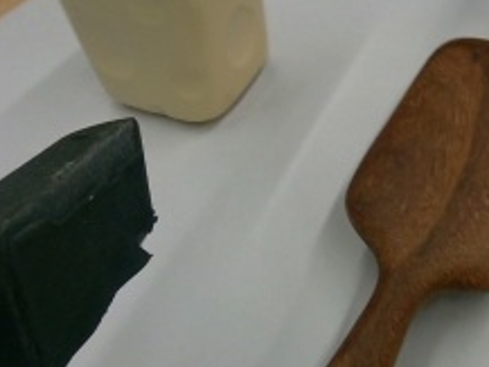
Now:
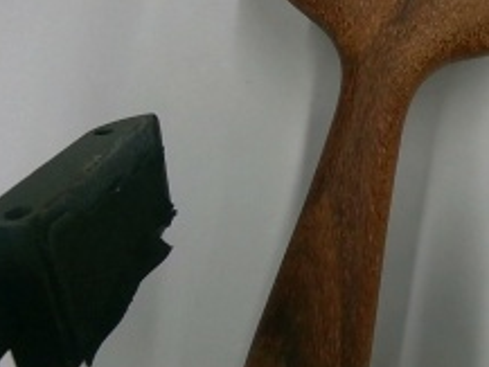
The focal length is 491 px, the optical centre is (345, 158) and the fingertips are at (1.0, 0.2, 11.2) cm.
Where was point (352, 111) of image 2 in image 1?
[378, 303]
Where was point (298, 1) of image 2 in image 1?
[361, 230]
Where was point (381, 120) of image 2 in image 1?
[396, 314]
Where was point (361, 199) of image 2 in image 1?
[371, 362]
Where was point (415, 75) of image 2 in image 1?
[423, 291]
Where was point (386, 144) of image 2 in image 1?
[396, 331]
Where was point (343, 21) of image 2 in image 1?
[386, 248]
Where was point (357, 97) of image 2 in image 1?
[383, 295]
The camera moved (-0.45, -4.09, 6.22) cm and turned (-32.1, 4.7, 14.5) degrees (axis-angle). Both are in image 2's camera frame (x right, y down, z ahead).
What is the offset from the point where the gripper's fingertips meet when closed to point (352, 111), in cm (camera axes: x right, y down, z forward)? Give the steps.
Same point in image 1: (378, 303)
Lens distortion: small
With the camera's turn undone = (378, 303) rotated by (32.1, -4.7, -14.5) degrees = (337, 16)
Parallax in y = 16 - 111 = -95 px
Pixels from centre = 16 - 158 = -142 px
Depth = (focal length * move down - pixels from centre * move ahead) / parallax = (491 * (-4.09) - (-142) * 6.22) / (-95) = (-2008.19 - (-883.24)) / (-95) = -1124.95 / (-95) = 11.8 cm
Right of the camera = (x - centre x) * depth / focal length = (352 - 345) * 11.8 / 491 = 0.2 cm
Down from the camera = (y - centre y) * depth / focal length = (111 - 158) * 11.8 / 491 = -1.1 cm
Offset = (right, down, depth) - fingertips = (0.2, -1.1, 11.8) - (1.0, 0.2, 11.2) = (-0.8, -1.3, 0.6) cm
Between the fingers? maybe
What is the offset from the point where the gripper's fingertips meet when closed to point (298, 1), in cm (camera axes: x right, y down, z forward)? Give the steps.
Same point in image 1: (361, 230)
Lens distortion: small
With the camera's turn undone = (361, 230) rotated by (32.1, -4.7, -14.5) degrees = (301, -57)
Parallax in y = -57 - 1 = -58 px
Pixels from centre = -57 - 158 = -215 px
Depth = (focal length * move down - pixels from centre * move ahead) / parallax = (491 * (-4.09) - (-215) * 6.22) / (-58) = (-2008.19 - (-1337.3)) / (-58) = -670.89 / (-58) = 11.6 cm
Right of the camera = (x - centre x) * depth / focal length = (298 - 345) * 11.6 / 491 = -1.1 cm
Down from the camera = (y - centre y) * depth / focal length = (1 - 158) * 11.6 / 491 = -3.7 cm
Offset = (right, down, depth) - fingertips = (-1.1, -3.7, 11.6) - (1.0, 0.2, 11.2) = (-2.1, -3.9, 0.4) cm
Between the fingers? no
